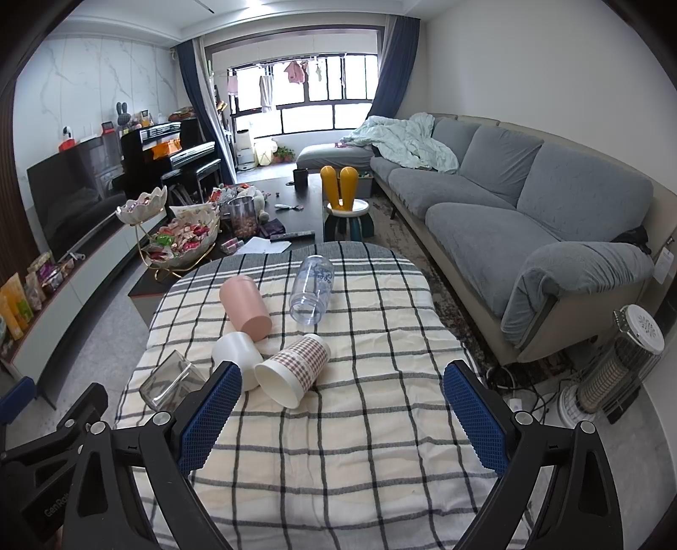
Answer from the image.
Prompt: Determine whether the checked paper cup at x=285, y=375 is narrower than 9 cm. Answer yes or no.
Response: yes

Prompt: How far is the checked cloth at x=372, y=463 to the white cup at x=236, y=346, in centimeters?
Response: 23 cm

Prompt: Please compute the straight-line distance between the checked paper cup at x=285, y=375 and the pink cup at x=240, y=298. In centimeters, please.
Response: 17 cm

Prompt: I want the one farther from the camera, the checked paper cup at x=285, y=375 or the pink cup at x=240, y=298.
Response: the pink cup

